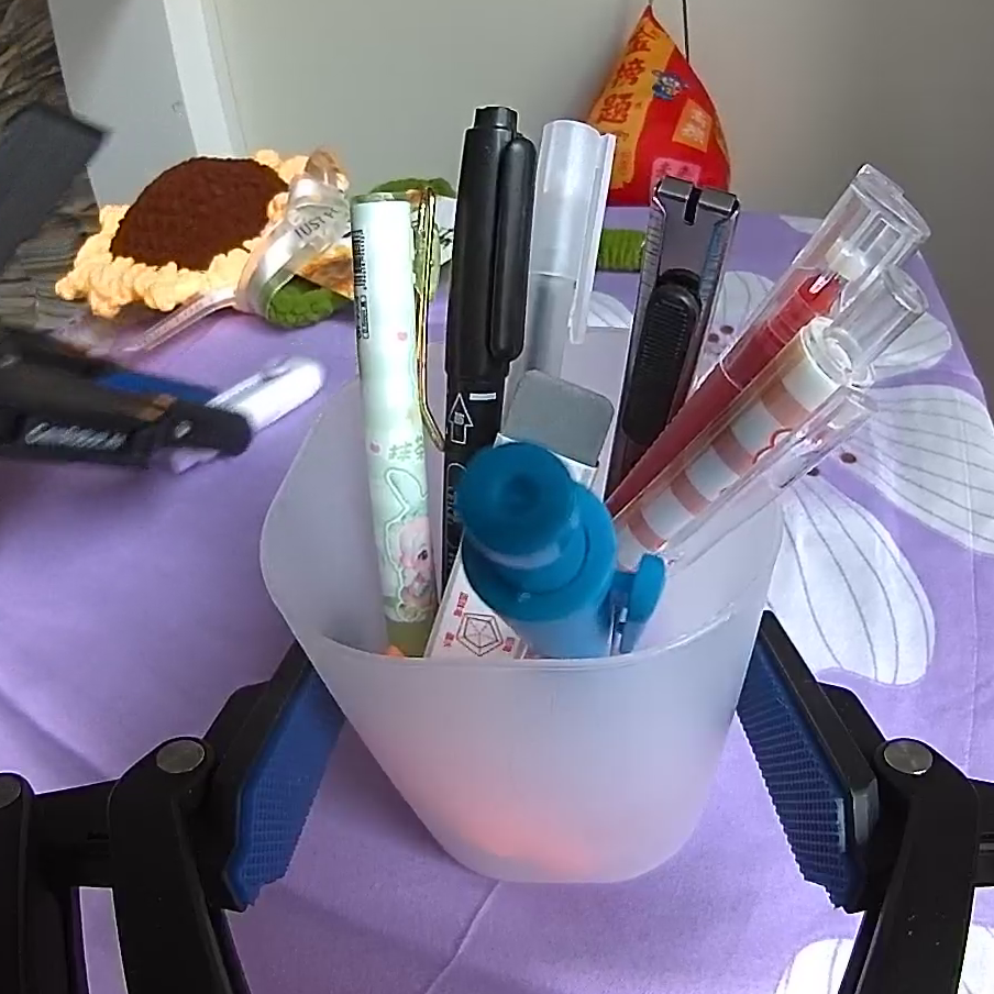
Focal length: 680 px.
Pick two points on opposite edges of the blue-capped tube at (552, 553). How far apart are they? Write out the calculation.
True span: about 1.8 cm
Edges: (494, 610), (603, 504)
Span in the image = sqrt((603 - 494)^2 + (610 - 504)^2) = 152 px
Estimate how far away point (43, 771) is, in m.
0.143
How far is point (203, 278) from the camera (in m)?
0.350
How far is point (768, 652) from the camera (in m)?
0.100
